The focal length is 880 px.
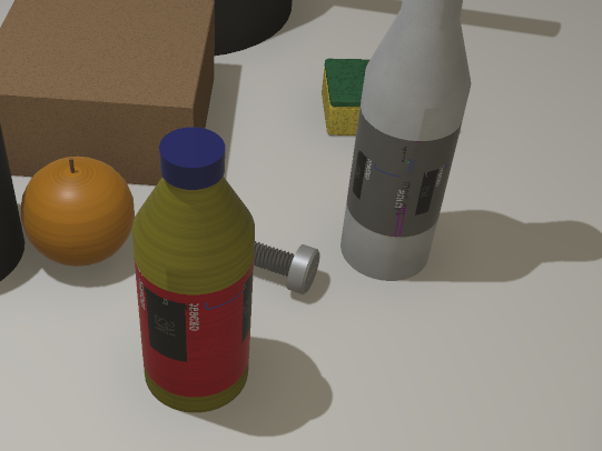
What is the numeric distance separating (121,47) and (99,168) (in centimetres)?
12.5

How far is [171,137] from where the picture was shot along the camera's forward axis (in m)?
0.41

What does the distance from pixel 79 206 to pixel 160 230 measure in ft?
0.43

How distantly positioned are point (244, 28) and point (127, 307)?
0.31 m

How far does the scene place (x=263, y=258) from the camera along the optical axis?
558 millimetres

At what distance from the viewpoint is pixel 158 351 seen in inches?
18.23

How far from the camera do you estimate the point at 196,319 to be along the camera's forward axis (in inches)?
17.20

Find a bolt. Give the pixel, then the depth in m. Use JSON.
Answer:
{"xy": [289, 264], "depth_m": 0.555}

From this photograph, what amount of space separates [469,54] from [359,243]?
295mm

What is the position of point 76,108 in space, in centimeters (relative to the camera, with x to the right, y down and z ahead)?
(-15.0, -7.8, 58.5)

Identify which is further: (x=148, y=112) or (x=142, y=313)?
(x=148, y=112)

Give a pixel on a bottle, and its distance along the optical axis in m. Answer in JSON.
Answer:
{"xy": [194, 277], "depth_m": 0.416}

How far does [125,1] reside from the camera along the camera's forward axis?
2.216ft

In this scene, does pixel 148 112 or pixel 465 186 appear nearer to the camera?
pixel 148 112

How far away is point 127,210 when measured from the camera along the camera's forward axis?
546 millimetres

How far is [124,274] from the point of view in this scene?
0.56m

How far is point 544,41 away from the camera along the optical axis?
81.2 cm

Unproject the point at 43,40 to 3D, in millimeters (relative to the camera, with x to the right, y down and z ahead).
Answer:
(-184, -133, 628)

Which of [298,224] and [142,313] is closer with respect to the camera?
[142,313]
